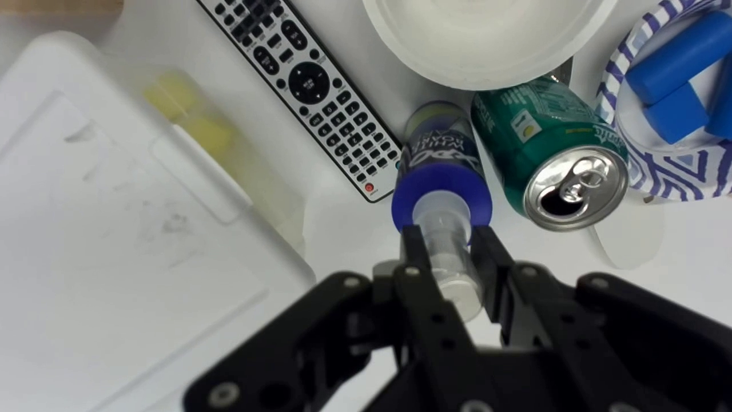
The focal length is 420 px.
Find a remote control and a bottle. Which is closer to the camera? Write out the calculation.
Remote control: pixel (309, 86), depth ≈ 29.8 cm
Bottle: pixel (440, 172), depth ≈ 20.4 cm
Depths: 20.4 < 29.8
Answer: bottle
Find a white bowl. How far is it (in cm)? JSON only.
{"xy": [492, 46], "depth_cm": 27.6}
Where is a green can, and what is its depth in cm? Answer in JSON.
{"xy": [549, 149], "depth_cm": 21.2}
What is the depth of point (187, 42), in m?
0.313
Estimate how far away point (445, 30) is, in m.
0.283
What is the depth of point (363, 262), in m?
0.381
